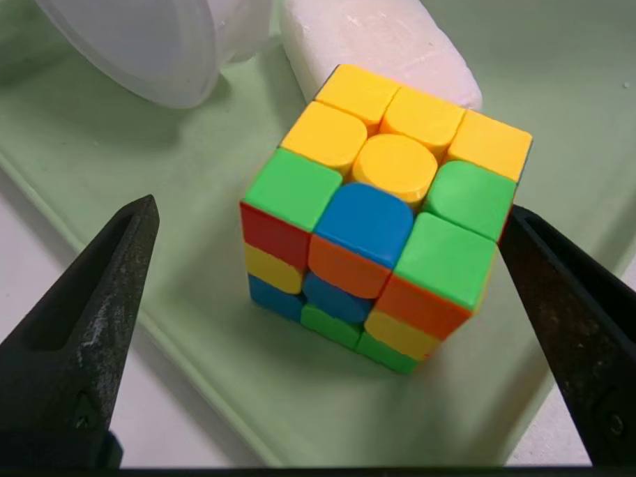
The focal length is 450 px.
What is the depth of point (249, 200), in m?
0.100
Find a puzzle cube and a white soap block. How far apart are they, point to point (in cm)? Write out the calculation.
Puzzle cube: at (378, 200), depth: about 10.0 cm
White soap block: at (356, 21), depth: about 18.1 cm
Difference in the image plane: about 7.8 cm
Depth difference = 18.1 - 10.0 = 8.1 cm
Straight-line distance = sqrt(difference in the image plane^2 + depth difference^2) = sqrt(7.8^2 + 8.1^2) = 11.2 cm
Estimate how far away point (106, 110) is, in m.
0.191
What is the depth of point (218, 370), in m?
0.136
